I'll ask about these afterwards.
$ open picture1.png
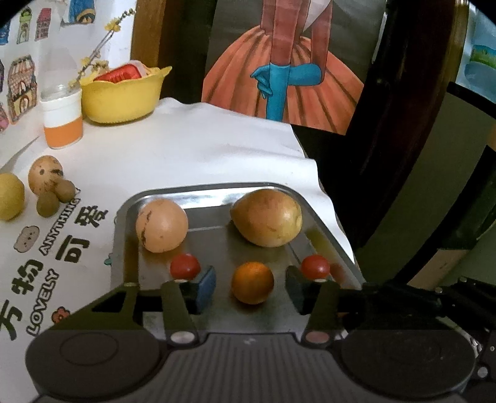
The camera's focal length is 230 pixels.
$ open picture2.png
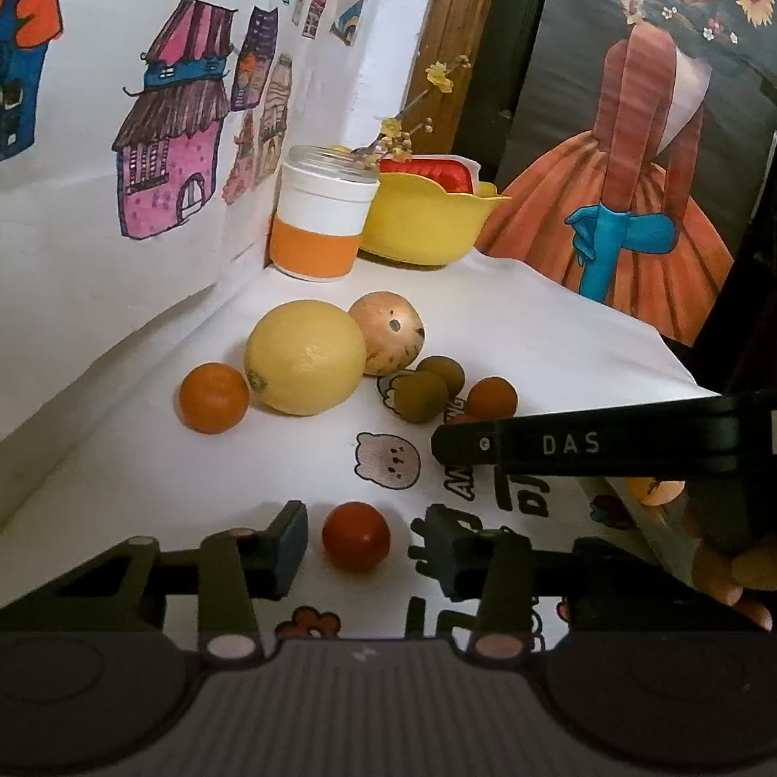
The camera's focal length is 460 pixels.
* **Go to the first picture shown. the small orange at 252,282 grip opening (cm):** 3.2
